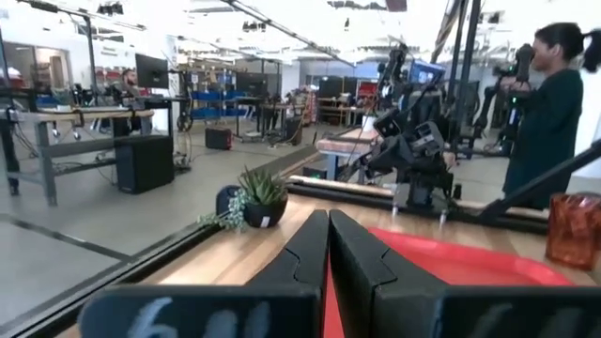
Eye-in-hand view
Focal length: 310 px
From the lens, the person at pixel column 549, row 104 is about 1.3 m away.
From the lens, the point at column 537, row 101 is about 1.4 m away.
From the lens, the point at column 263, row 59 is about 5.4 m away.
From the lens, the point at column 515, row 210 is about 0.7 m away.
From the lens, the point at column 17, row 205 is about 2.9 m away.
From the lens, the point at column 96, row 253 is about 2.2 m away.
